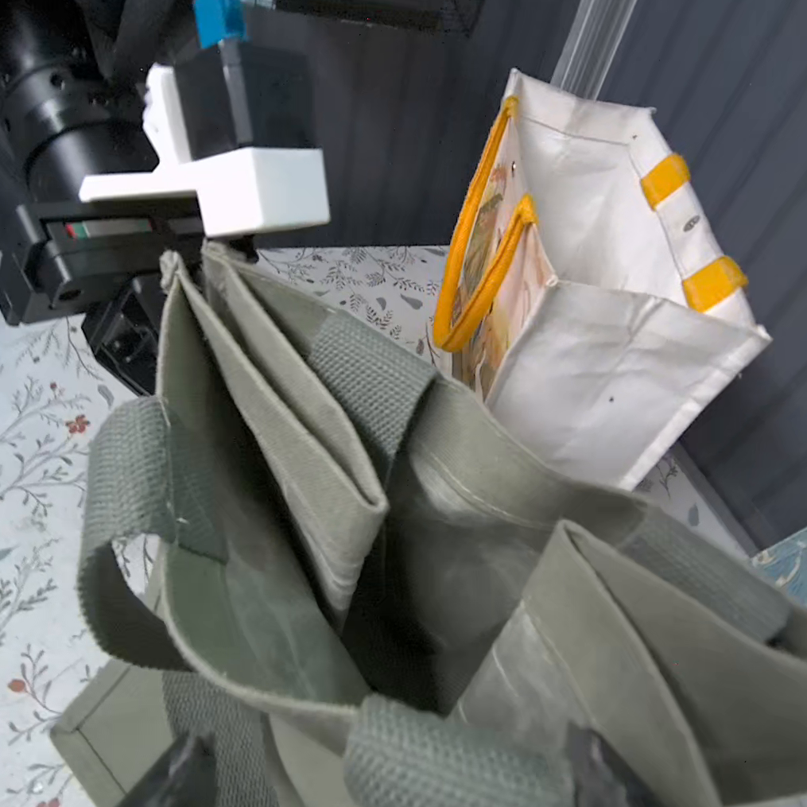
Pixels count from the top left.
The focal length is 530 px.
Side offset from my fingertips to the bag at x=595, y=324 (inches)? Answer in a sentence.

With respect to the gripper tips, the lateral displacement of the bag at x=595, y=324 is 4.8 in right.

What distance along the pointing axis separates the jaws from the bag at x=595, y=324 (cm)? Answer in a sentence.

The axial distance from the jaws to the bag at x=595, y=324 is 27.0 cm.

